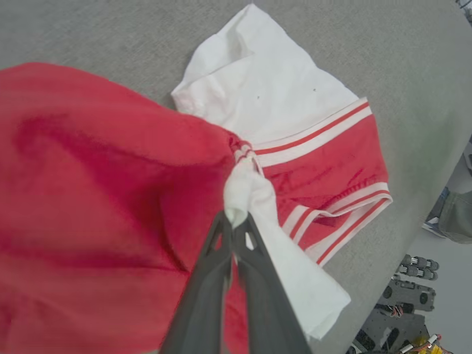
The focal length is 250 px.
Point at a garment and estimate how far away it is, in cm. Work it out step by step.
Location: (255, 88)
Edge pixels: (212, 35), (372, 219)
Span in the image = sqrt((372 - 212)^2 + (219 - 35)^2) = 244 px
Physical span: about 20.2 cm
Depth = focal length * physical span / span in the image = 250 * 20.2 / 244 = 20.7 cm
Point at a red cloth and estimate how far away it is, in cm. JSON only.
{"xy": [70, 175], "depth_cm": 14.3}
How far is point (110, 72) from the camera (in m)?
0.169
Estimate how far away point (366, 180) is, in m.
0.216
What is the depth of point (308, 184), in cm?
19.8
